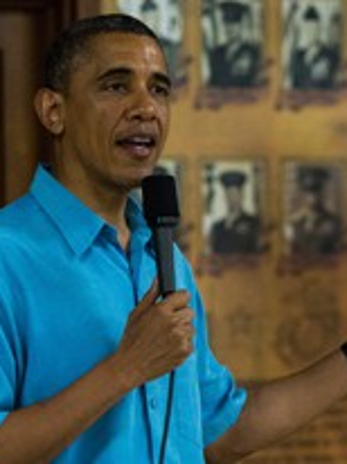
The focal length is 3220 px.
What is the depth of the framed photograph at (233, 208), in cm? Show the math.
Edge pixels: (229, 160), (234, 255)
Real size ≈ 26.5 cm
Apparent size = √((234 - 229)² + (255 - 160)²) = 95 px
Distance from the camera = focal length · real size / apparent size = 3220 · 26.5 / 95 = 898.2 cm
